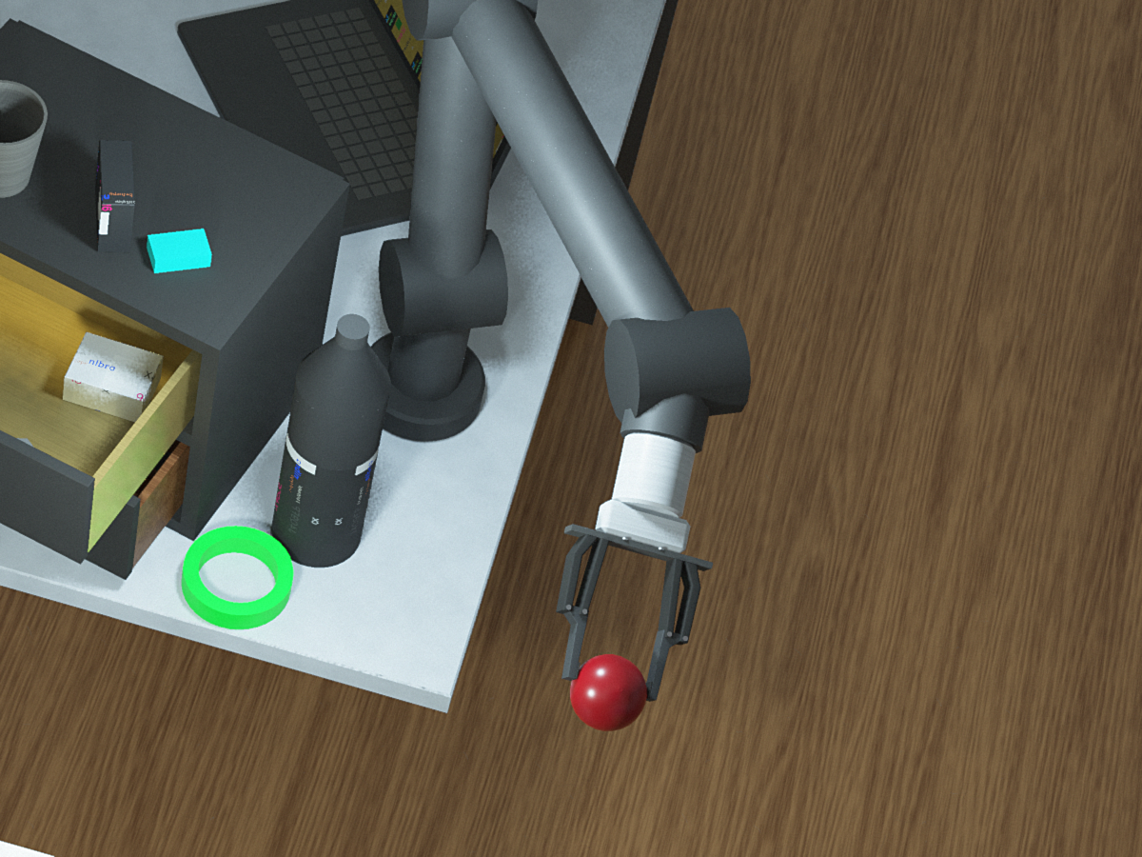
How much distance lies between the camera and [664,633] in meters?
3.046

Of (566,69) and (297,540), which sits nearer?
(297,540)

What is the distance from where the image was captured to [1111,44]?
511.0cm

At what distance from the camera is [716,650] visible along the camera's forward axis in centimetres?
430.8

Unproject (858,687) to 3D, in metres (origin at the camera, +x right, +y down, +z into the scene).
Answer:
(0.355, 0.318, 4.309)

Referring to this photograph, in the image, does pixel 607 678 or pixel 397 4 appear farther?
pixel 397 4

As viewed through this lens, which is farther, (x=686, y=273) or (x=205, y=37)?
(x=686, y=273)

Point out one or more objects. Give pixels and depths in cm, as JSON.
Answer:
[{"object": "block", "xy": [179, 250], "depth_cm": 319.5}]

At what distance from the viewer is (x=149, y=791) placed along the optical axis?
4047 mm

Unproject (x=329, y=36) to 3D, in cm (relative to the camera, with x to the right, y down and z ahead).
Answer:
(-26.3, -42.7, 381.0)

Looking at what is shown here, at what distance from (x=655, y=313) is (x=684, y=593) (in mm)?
247

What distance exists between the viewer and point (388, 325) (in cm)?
341.2

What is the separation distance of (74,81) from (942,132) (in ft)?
6.220

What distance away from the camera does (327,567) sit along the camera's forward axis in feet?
11.090

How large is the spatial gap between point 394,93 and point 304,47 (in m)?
0.114

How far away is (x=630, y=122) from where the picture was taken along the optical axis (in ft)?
14.147

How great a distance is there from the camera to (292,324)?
334.4 cm

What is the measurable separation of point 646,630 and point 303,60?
36.17 inches
